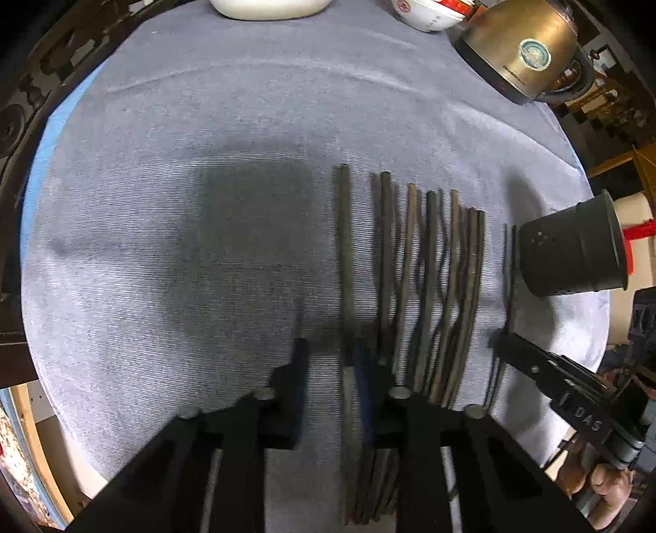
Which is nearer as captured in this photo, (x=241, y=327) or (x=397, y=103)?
(x=241, y=327)

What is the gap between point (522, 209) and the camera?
0.188m

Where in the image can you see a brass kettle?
[521,49]

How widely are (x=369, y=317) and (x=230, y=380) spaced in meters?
0.086

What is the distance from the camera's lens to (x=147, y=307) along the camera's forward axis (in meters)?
0.116

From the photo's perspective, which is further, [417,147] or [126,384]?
[417,147]

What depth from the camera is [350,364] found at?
0.137m

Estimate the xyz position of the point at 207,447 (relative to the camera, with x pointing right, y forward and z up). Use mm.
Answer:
(-38, 60, -52)

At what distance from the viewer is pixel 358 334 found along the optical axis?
5.48 inches

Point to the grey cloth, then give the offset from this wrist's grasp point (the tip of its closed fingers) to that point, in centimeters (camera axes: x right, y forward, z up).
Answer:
(204,204), offset (-7.1, -0.1, 7.9)

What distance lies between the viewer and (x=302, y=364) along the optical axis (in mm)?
99

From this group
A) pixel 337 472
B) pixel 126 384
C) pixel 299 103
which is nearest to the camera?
pixel 126 384

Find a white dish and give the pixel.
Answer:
(267, 8)

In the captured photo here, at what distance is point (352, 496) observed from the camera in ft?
0.417

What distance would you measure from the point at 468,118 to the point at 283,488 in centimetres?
35.3

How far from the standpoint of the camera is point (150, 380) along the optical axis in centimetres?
11.2

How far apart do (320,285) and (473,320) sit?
11.2 centimetres

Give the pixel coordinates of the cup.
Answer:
(574,254)

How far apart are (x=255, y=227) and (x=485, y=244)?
0.167 metres

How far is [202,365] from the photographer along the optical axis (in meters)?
0.120

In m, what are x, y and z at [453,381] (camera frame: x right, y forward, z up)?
(0.087, 0.148, -0.069)
